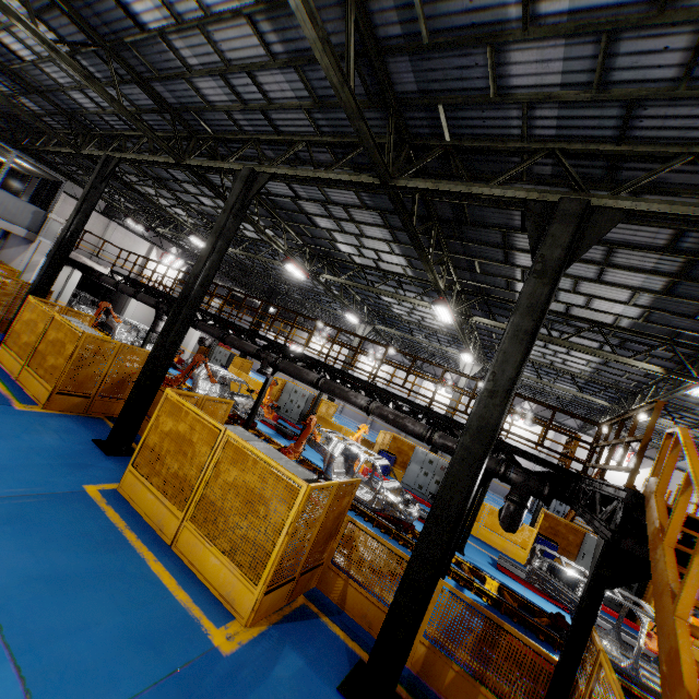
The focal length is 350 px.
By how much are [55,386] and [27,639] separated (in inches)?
285

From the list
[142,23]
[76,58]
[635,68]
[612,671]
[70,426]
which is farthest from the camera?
[76,58]

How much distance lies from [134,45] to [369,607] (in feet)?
44.0

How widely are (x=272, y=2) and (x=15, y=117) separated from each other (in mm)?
20405

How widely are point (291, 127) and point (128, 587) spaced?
9.95 meters

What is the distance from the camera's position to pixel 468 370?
20297 millimetres

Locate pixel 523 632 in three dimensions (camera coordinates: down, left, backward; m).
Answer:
(7.13, -4.38, -8.79)

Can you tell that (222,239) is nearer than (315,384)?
Yes

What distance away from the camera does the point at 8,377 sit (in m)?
10.1

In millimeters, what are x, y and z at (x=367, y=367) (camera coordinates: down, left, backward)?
(2069, -2069, -40125)

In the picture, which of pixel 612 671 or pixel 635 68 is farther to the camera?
pixel 635 68

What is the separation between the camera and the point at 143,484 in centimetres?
689

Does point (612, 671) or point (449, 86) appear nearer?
point (612, 671)

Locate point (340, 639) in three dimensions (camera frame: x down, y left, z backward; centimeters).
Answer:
(482, 15, -580)

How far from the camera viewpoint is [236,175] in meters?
9.70

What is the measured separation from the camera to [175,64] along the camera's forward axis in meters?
8.47

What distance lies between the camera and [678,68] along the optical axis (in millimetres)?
4352

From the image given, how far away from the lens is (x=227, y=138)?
34.0 ft

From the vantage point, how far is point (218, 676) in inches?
169

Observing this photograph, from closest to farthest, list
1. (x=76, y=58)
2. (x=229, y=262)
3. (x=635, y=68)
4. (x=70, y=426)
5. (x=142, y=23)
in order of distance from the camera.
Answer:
1. (x=635, y=68)
2. (x=142, y=23)
3. (x=70, y=426)
4. (x=76, y=58)
5. (x=229, y=262)

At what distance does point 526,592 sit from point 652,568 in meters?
9.99

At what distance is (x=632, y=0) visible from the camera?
3.95 metres

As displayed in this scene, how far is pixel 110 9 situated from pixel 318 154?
17.0 ft
